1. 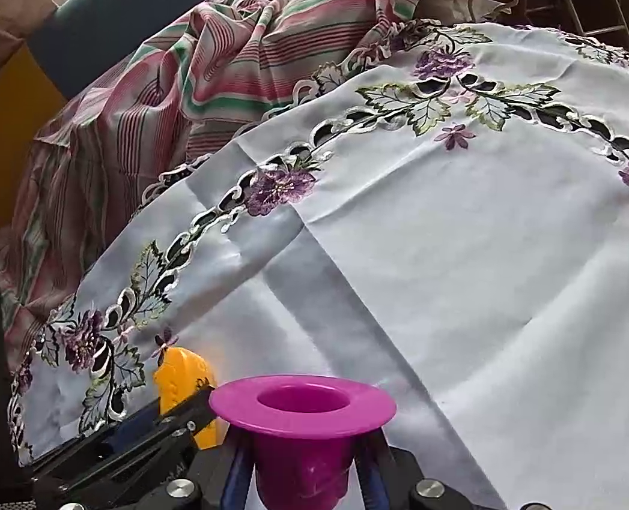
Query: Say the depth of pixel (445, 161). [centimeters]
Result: 24.5 cm.
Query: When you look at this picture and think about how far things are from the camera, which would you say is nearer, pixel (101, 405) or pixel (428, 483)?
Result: Pixel (428, 483).
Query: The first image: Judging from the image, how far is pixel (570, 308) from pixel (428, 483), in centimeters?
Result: 13.3 cm.
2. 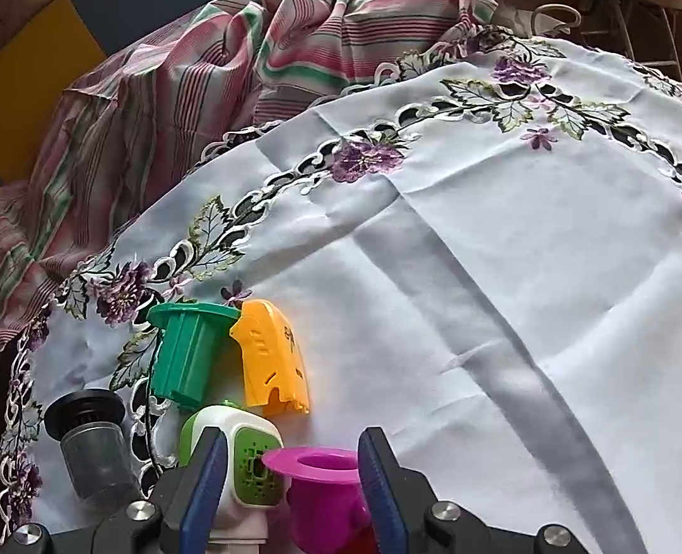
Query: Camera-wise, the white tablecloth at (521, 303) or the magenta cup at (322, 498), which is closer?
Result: The magenta cup.
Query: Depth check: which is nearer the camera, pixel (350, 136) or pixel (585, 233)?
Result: Pixel (585, 233).
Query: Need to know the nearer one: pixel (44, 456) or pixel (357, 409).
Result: Pixel (357, 409).
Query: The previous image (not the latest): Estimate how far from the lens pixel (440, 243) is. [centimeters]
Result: 20.9 cm.
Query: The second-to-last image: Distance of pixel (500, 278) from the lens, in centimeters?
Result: 18.1 cm.
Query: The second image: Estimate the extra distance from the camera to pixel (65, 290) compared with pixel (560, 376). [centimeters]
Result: 18.1 cm.
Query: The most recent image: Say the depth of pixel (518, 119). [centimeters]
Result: 29.0 cm.
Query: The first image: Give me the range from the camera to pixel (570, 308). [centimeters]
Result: 15.3 cm.
